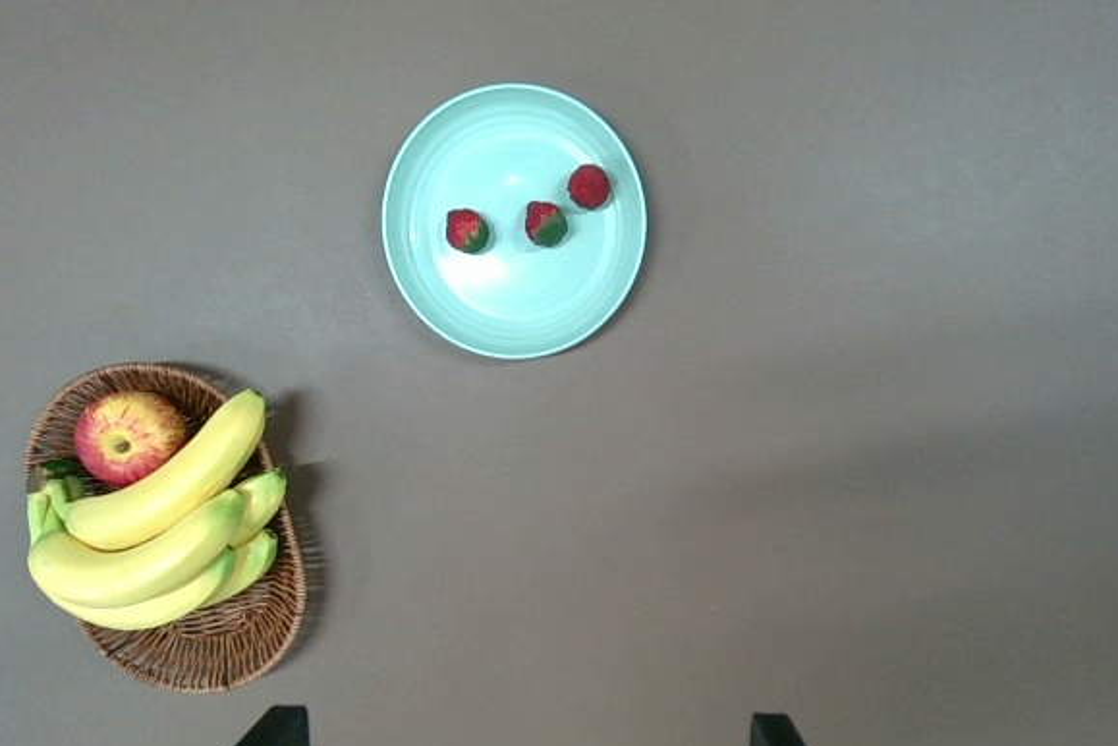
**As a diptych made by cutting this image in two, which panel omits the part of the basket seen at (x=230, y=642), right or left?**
right

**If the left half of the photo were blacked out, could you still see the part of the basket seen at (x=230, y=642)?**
no

